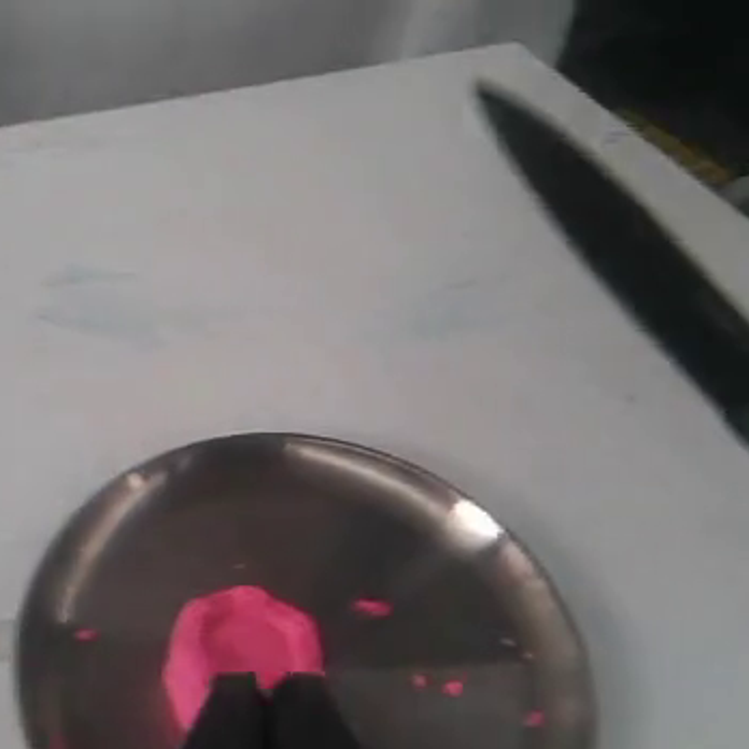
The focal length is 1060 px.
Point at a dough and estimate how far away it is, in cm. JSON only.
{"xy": [246, 636], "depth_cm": 44.6}
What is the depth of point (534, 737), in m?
0.460
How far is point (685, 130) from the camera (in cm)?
233.1
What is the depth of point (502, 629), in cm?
50.0
